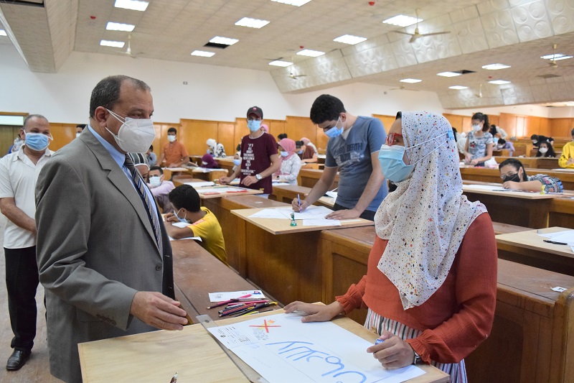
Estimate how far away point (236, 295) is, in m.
1.807
